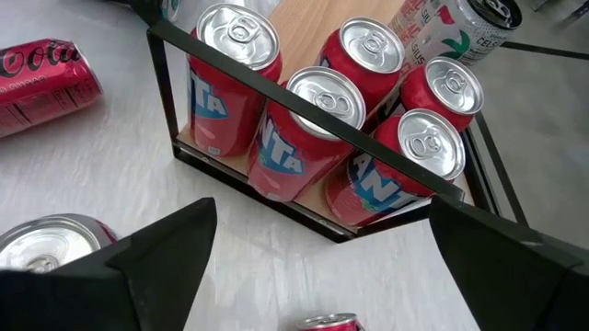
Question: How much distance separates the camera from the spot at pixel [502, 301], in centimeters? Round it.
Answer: 8 cm

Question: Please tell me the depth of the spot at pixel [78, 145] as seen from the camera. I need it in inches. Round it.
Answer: 11 in

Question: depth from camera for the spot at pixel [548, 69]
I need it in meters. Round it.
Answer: 2.27 m

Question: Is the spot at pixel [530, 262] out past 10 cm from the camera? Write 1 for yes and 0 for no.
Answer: 0

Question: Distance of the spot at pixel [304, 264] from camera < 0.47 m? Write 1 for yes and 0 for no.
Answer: 1

